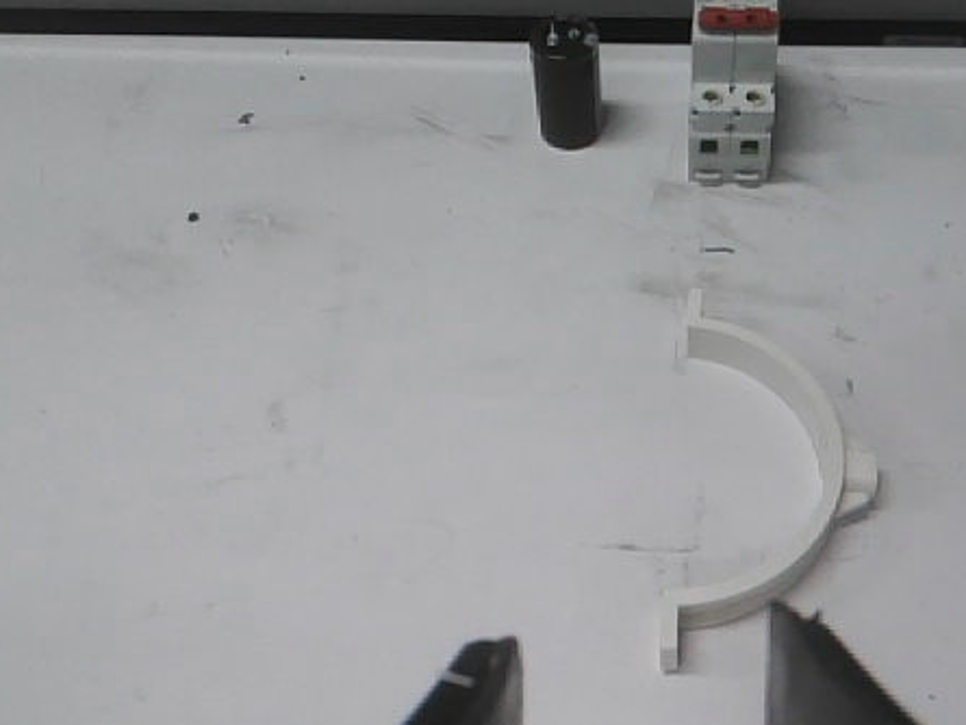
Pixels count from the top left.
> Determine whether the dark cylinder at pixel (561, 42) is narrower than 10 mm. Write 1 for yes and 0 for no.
0
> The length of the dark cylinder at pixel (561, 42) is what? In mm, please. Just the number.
56
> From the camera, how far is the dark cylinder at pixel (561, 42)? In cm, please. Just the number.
45.7
